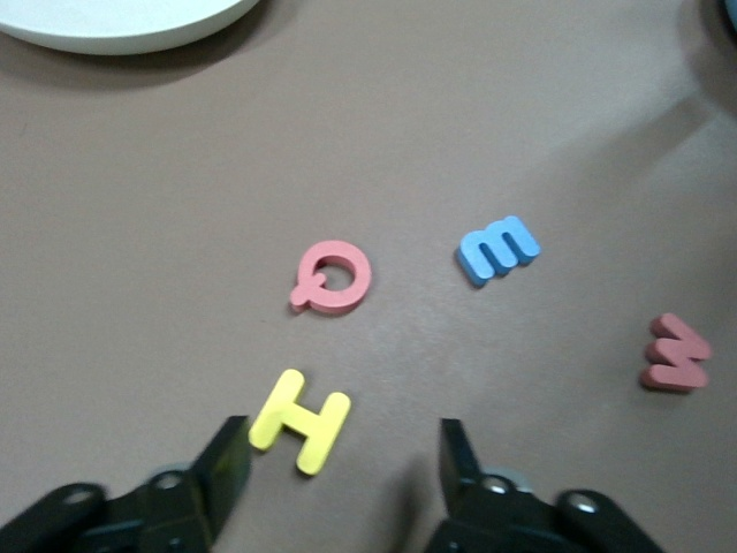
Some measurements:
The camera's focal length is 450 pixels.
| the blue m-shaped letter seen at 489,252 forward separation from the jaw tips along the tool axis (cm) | 5.2 |
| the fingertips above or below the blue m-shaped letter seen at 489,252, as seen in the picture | below |
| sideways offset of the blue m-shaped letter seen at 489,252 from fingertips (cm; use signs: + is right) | 6.6 |
